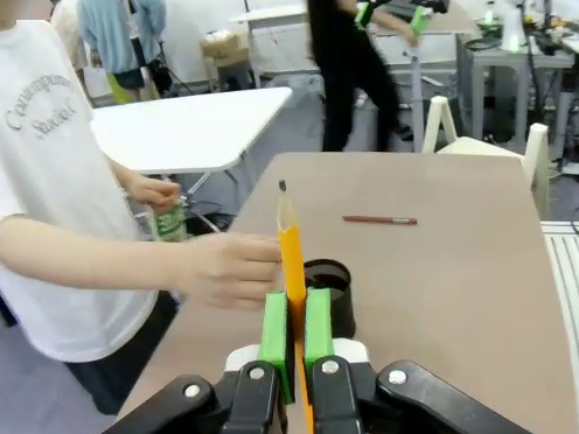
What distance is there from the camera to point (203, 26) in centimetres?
425.4

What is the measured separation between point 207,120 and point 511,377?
1.16m

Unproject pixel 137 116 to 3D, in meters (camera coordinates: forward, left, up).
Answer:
(1.556, 0.597, 0.392)

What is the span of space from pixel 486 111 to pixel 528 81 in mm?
591

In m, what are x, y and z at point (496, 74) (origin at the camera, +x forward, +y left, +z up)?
(2.663, -1.479, 1.018)

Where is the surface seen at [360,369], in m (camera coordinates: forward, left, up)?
(0.117, -0.020, -0.044)

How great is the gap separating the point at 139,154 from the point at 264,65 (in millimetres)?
3351

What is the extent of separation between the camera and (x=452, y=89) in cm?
354.6

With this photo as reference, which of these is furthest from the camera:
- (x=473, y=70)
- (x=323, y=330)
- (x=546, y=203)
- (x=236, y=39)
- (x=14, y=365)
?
(x=236, y=39)

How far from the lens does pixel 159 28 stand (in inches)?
99.87

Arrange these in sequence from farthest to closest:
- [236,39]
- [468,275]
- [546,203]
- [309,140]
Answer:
[236,39], [309,140], [546,203], [468,275]

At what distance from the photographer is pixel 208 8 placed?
4114 mm

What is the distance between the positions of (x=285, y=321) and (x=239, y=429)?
53 millimetres

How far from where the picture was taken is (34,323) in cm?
60.3

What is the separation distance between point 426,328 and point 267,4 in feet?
13.55

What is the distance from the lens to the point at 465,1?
2976 mm

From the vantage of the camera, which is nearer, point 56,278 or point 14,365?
point 56,278

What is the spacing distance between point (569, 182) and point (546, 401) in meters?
2.22

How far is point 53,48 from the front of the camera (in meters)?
0.56

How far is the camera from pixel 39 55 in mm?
530

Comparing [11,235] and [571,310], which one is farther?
[571,310]

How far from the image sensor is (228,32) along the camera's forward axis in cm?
369.7

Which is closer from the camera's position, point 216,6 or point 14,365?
point 14,365
